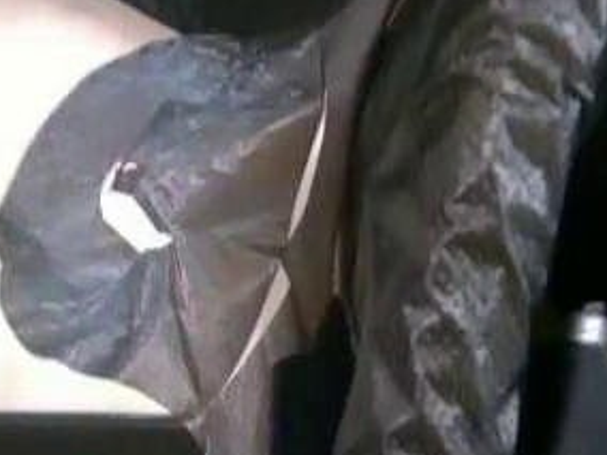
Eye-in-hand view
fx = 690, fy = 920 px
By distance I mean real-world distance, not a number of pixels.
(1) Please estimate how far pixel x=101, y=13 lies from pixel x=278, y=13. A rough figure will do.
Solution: 10 cm.
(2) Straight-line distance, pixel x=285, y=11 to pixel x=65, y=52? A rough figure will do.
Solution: 12 cm.
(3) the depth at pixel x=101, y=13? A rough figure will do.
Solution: 38 cm.
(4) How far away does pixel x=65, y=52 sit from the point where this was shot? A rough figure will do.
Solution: 38 cm.
